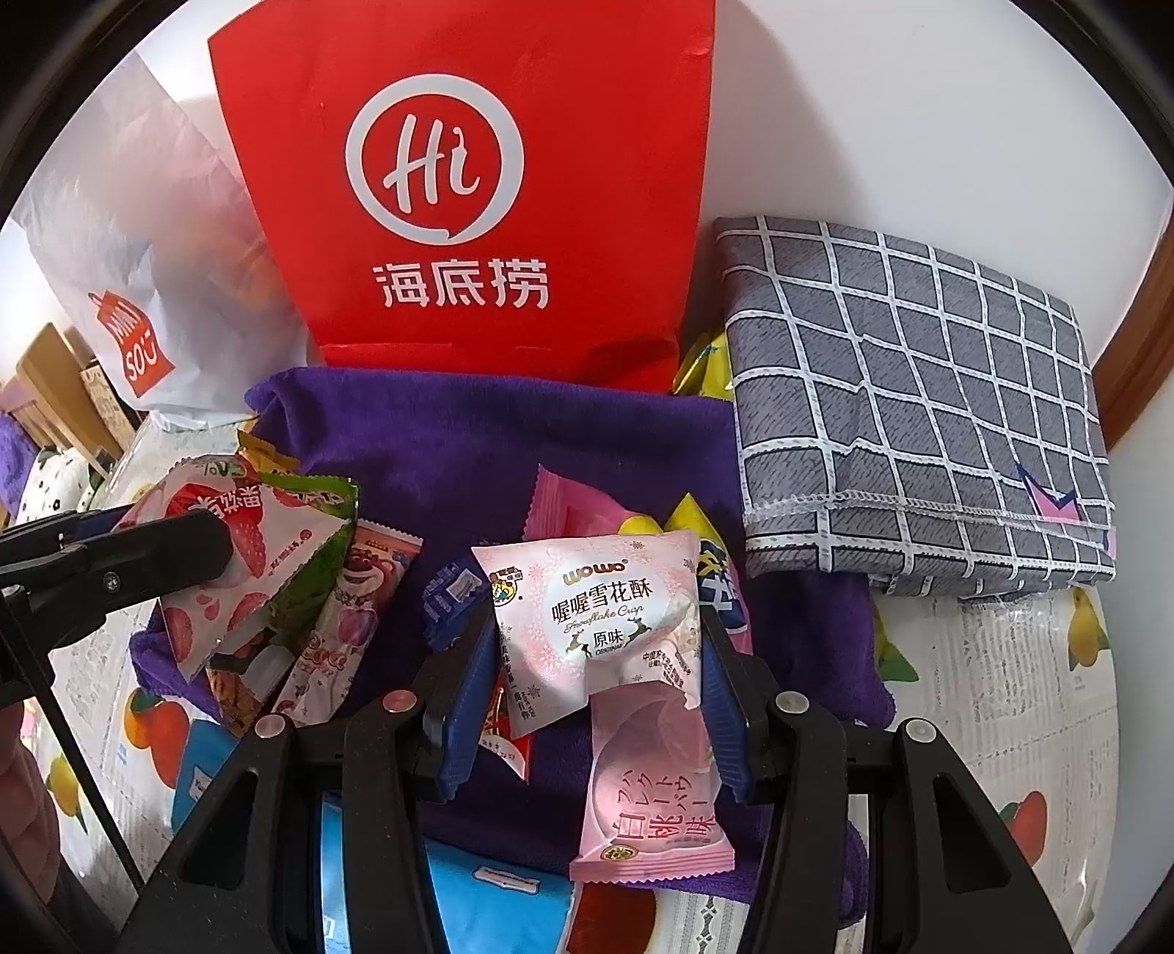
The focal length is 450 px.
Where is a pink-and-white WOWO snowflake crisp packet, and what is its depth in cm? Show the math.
Location: (593, 614)
Edge pixels: (501, 641), (698, 619)
Apparent size = sqrt((698 - 501)^2 + (641 - 619)^2) = 198 px
Real size: about 4.8 cm
Distance from the camera = focal length * real size / apparent size = 450 * 4.8 / 198 = 10.9 cm
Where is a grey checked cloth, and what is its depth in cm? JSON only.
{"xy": [923, 445], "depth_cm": 18.2}
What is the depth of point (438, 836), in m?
0.111
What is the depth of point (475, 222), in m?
0.164
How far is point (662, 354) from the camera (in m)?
0.220
